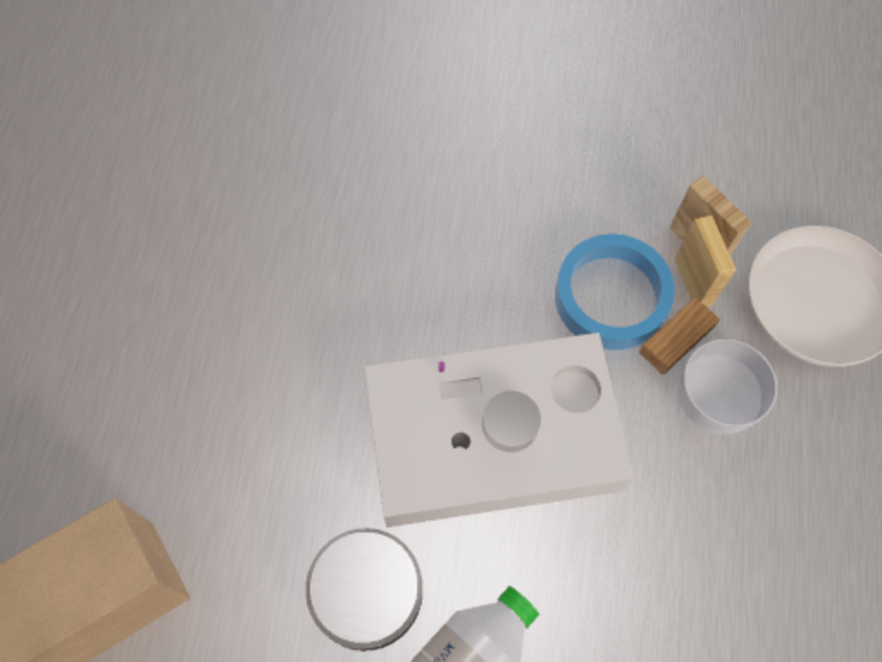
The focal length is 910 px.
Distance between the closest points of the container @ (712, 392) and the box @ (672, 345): 0.3 inches
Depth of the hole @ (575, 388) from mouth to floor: 0.5 inches
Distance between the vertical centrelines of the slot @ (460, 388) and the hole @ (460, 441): 1.7 inches
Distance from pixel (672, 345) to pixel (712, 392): 2.0 inches
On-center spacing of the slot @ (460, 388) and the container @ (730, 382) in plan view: 8.5 inches
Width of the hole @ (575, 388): 1.5 inches
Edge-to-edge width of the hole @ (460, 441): 0.6 inches
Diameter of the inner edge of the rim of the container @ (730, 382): 2.8 inches
